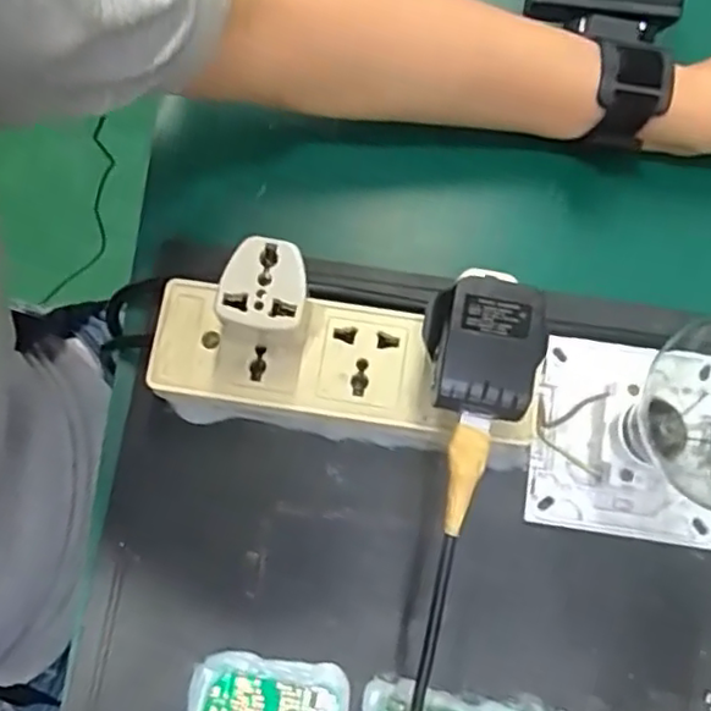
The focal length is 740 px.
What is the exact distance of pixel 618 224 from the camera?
0.39 m

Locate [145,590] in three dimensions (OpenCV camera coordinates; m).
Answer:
(-0.095, 0.106, 0.329)

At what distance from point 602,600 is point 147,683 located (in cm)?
20.5

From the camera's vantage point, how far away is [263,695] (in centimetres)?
31.6

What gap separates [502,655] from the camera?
1.059 feet

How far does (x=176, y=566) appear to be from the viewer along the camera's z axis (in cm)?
33.2

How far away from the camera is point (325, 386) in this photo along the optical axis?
321 mm

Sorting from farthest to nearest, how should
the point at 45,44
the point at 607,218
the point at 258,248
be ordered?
the point at 607,218, the point at 258,248, the point at 45,44

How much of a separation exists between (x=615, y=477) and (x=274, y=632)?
165 mm

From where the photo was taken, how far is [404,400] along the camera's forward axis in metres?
0.32

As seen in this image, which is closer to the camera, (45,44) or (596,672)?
(45,44)

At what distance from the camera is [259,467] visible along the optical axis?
0.34 meters

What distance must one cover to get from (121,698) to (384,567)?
0.419 feet

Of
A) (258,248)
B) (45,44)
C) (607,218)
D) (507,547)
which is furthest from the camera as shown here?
(607,218)

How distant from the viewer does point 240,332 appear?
0.33 m

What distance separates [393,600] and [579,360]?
0.462 feet

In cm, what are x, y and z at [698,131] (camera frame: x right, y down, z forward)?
(15.7, -10.3, 34.2)

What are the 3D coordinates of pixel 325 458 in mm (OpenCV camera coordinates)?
(-14, 48, 342)

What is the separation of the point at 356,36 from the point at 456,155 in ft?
0.28

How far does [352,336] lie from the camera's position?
1.068ft

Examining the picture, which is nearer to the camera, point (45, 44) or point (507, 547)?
point (45, 44)

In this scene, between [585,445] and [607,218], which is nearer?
[585,445]

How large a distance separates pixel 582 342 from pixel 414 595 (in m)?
0.14
